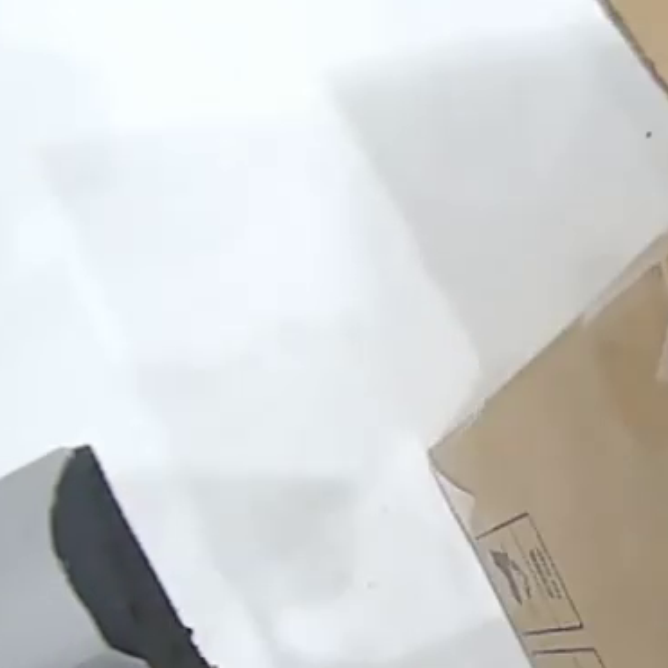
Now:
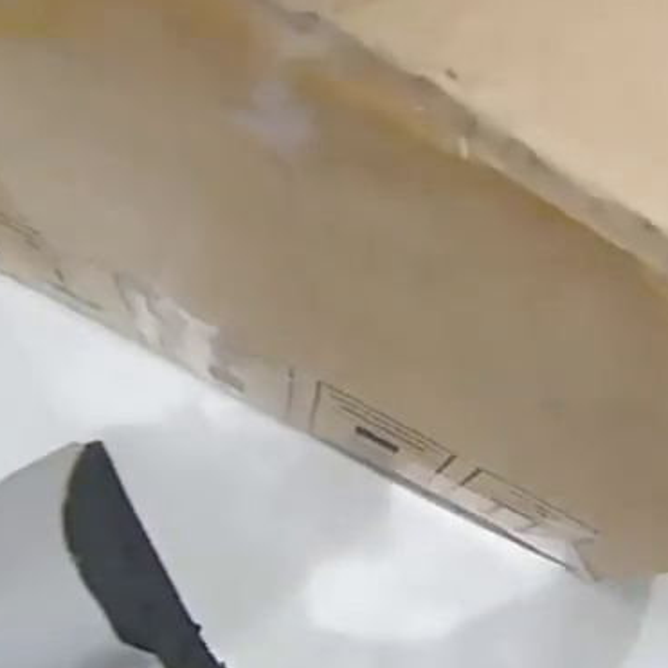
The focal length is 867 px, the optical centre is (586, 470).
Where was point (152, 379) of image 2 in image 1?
out of view
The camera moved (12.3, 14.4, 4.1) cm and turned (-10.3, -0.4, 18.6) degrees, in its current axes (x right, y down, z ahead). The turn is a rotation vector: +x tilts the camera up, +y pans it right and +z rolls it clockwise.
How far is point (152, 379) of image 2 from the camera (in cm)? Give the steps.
In image 1: out of view, so can't triangulate
Depth ~ 21.7 cm
